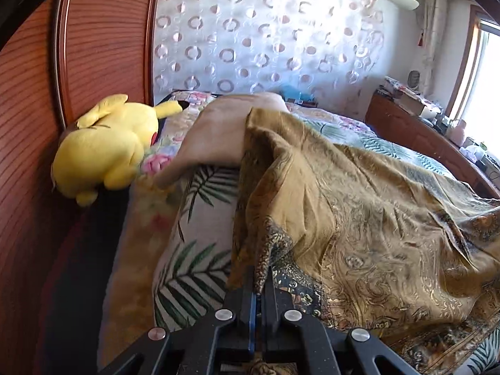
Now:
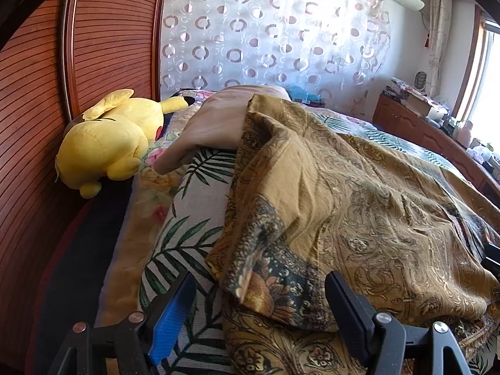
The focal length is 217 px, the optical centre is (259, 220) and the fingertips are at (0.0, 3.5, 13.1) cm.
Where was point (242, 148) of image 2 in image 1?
[244, 168]
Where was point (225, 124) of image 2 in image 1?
[224, 139]
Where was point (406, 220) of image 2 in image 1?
[399, 233]
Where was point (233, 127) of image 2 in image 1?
[233, 143]
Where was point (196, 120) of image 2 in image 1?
[195, 135]
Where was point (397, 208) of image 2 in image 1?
[391, 222]
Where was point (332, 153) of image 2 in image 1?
[329, 166]
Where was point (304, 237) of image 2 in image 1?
[310, 253]
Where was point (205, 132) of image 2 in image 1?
[205, 148]
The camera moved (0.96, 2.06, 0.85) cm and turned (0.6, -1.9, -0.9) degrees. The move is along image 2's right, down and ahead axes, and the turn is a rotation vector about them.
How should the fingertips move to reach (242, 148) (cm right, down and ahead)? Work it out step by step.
In image 1: (244, 168)
Lens distortion: too large to triangulate
Depth by eye ~ 20.4 cm
Right of the camera ~ -1.7 cm
Down from the camera ~ -7.0 cm
From the fingertips = (right, down, depth) - fingertips = (-1.7, -7.0, 20.4) - (0.0, 3.5, 13.1) = (-1.7, -10.5, 7.3) cm
Would closing now pinch that exact spot? no
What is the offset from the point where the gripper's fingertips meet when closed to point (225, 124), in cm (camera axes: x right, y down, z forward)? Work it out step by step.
In image 1: (224, 139)
Lens distortion: too large to triangulate
Depth by eye ~ 23.8 cm
Right of the camera ~ -4.1 cm
Down from the camera ~ -11.4 cm
From the fingertips = (right, down, depth) - fingertips = (-4.1, -11.4, 23.8) - (0.0, 3.5, 13.1) = (-4.1, -14.9, 10.7) cm
Would closing now pinch that exact spot? no
